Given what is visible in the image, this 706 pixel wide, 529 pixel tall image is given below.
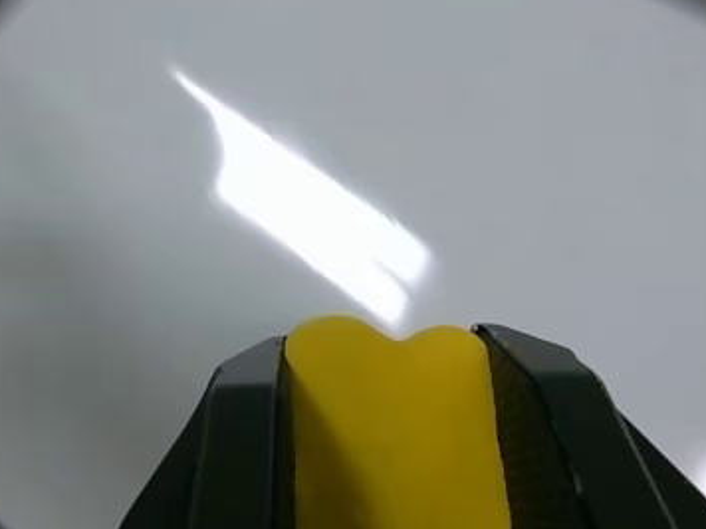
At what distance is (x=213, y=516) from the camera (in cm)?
6.6

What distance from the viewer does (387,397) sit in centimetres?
9.4

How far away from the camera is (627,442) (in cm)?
7.4

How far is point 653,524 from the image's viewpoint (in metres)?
0.065

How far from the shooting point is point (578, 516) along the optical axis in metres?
0.067

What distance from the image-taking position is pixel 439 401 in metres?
0.095

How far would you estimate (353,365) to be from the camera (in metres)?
0.096

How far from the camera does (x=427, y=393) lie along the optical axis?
0.095 metres

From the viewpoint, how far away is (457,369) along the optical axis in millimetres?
98
